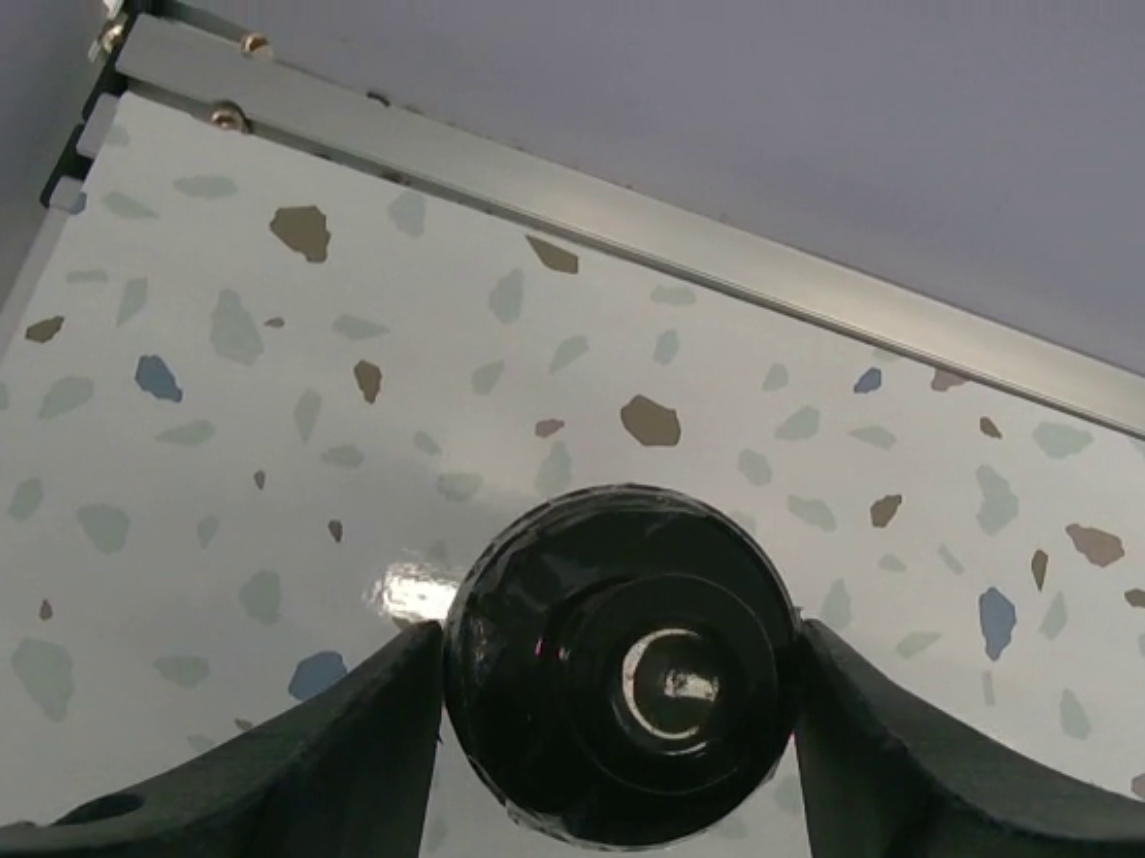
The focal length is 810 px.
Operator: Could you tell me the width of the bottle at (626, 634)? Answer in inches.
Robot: around 2 inches
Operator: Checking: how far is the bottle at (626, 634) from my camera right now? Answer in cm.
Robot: around 11 centimetres
